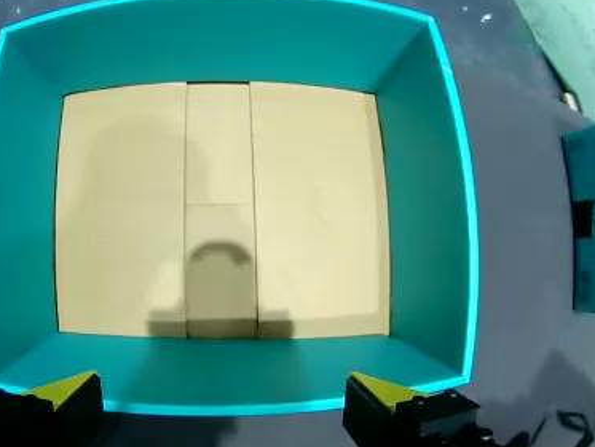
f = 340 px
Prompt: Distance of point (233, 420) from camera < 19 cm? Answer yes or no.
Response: no

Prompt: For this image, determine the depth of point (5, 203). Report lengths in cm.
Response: Its depth is about 19.8 cm.

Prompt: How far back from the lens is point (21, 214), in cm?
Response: Roughly 22.4 cm.

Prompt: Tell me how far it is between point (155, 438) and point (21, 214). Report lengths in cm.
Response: Close to 27.1 cm.

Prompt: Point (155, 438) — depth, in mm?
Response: 288 mm.

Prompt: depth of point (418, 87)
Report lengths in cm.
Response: 27.6 cm or so.

